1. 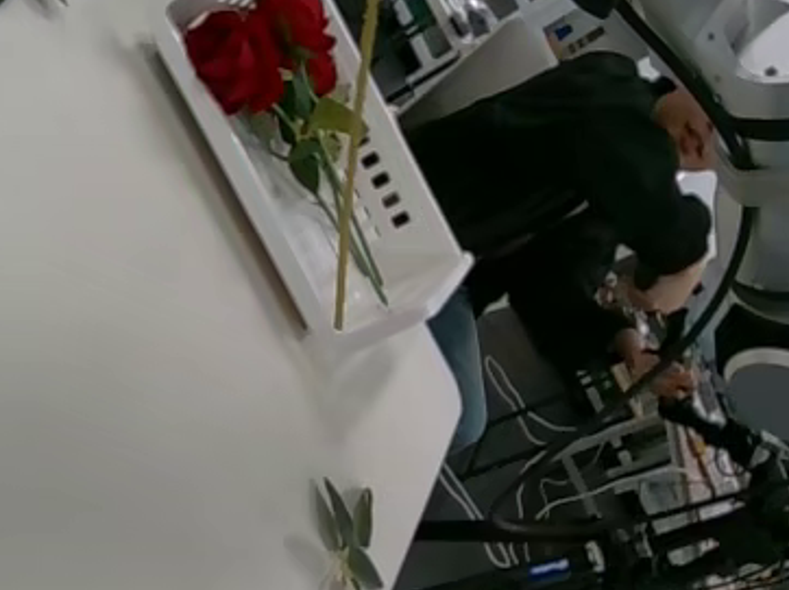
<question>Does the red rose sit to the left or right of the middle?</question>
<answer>Left</answer>
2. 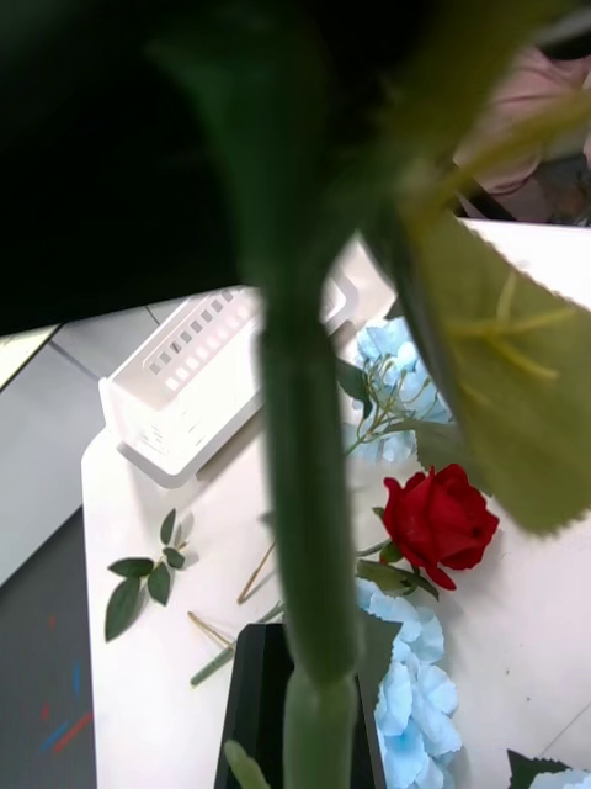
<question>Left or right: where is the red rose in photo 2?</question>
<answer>Right</answer>
